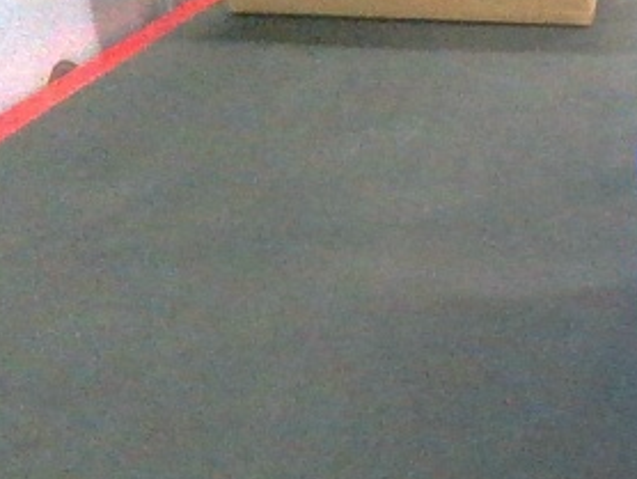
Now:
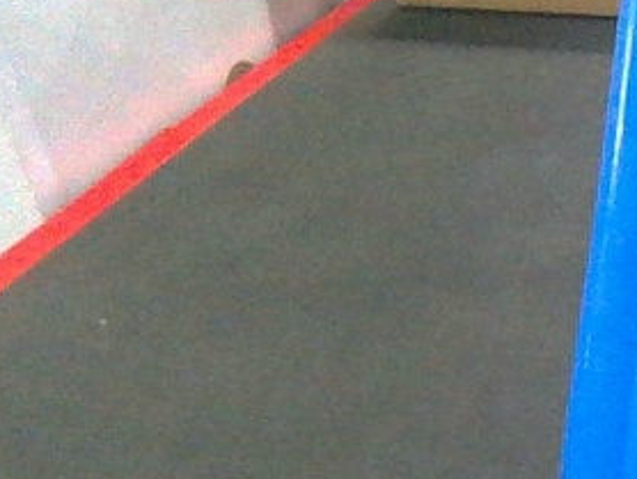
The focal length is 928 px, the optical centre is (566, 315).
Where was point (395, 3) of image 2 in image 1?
[228, 10]
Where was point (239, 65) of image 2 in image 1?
[62, 64]
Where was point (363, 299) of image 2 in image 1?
[237, 256]
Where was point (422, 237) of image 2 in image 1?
[292, 202]
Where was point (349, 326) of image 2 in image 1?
[227, 280]
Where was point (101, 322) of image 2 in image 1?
out of view
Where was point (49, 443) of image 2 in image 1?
out of view
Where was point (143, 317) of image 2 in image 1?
out of view
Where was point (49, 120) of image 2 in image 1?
out of view
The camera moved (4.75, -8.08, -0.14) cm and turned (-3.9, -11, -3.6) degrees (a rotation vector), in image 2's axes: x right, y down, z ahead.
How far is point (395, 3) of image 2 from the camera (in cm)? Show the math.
In image 1: (228, 10)
Lens distortion: small
Without the rotation = (228, 10) rotated by (3.9, 11, 3.6) degrees = (434, -60)
Shift in y = -60 - 3 = -63 px
Pixels from centre = -60 - 315 = -375 px
Depth = (focal length · move down - pixels from centre · move ahead) / shift = (928 · (-8.08) - (-375) · (-0.14)) / (-63) = (-7498.24 - 52.5) / (-63) = -7550.74 / (-63) = 119.9 cm
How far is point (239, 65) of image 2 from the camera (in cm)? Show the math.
In image 1: (62, 64)
Lens distortion: small
Without the rotation = (62, 64) rotated by (3.9, 11, 3.6) degrees = (283, -7)
Shift in y = -7 - 65 = -72 px
Pixels from centre = -7 - 315 = -322 px
Depth = (focal length · move down - pixels from centre · move ahead) / shift = (928 · (-8.08) - (-322) · (-0.14)) / (-72) = (-7498.24 - 45.08) / (-72) = -7543.32 / (-72) = 104.8 cm
